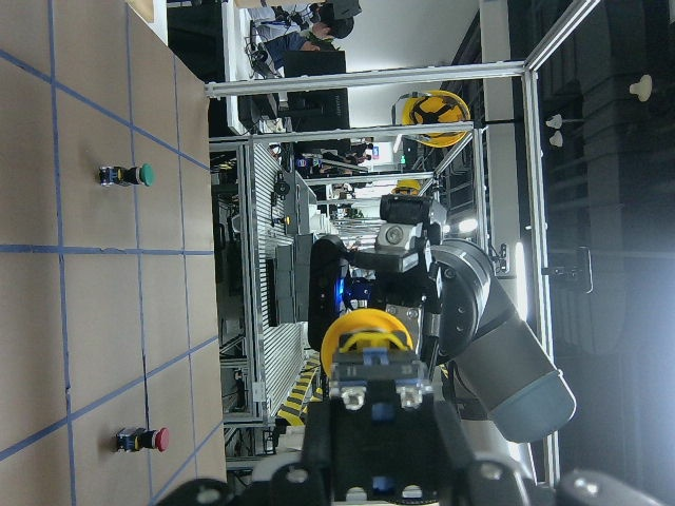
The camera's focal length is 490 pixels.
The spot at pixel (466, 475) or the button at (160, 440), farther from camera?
button at (160, 440)
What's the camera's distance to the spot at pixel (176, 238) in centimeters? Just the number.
113.4
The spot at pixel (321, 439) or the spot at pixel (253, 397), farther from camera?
spot at pixel (253, 397)
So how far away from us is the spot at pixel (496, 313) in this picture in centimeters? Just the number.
43.0
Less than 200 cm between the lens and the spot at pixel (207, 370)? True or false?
True.
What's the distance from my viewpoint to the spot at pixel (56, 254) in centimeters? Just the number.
68.8
